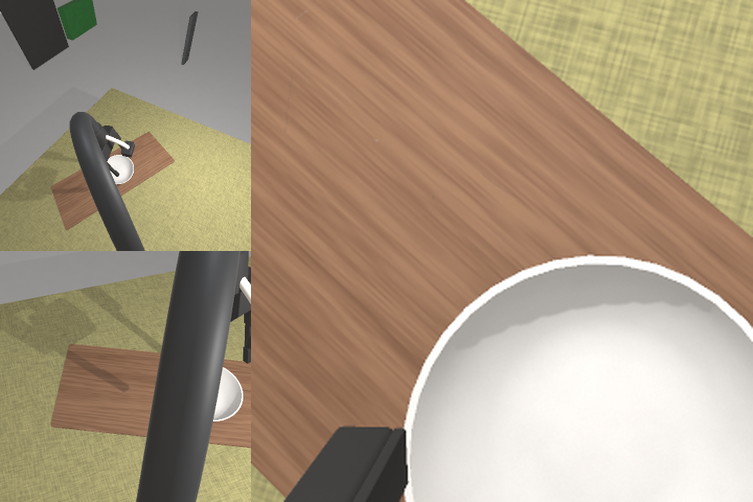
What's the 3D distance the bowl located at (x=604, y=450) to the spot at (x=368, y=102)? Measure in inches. about 7.1 inches
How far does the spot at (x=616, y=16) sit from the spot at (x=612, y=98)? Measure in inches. about 1.4 inches
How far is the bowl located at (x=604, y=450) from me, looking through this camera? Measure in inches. about 9.7 inches
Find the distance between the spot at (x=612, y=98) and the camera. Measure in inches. about 10.0 inches
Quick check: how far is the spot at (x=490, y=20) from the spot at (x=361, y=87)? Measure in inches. about 2.6 inches
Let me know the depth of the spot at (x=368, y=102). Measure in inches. about 10.9 inches
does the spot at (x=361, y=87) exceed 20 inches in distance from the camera no
